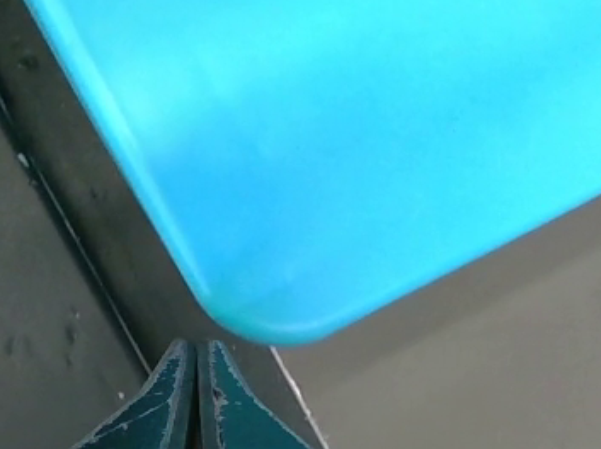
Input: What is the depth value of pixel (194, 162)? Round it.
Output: The camera is separated from pixel (194, 162) by 14 centimetres.
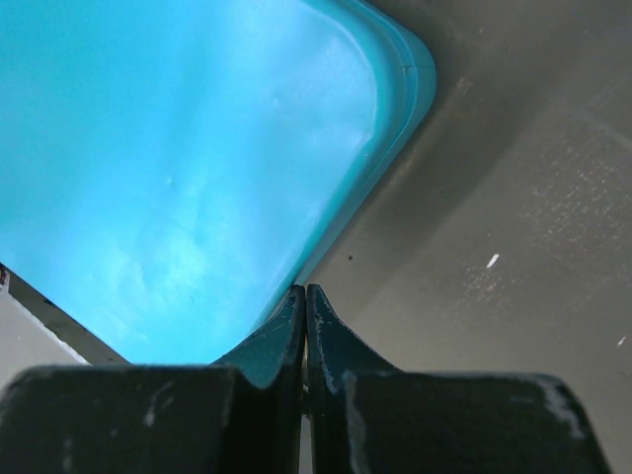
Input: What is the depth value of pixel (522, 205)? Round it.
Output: The camera is separated from pixel (522, 205) by 16 centimetres.
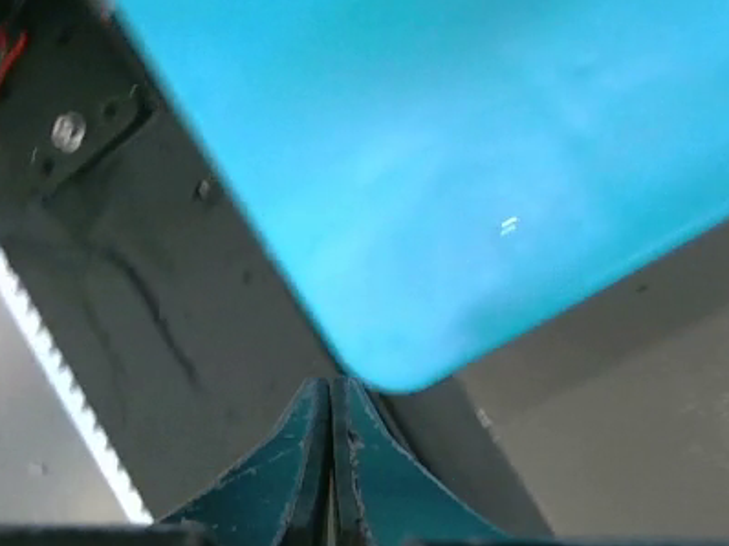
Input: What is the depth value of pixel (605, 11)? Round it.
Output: The camera is separated from pixel (605, 11) by 19 centimetres.
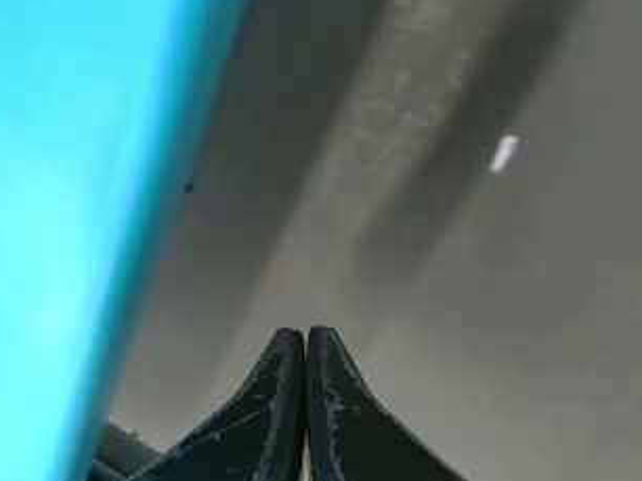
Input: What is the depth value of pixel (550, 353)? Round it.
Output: The camera is separated from pixel (550, 353) by 16 centimetres.
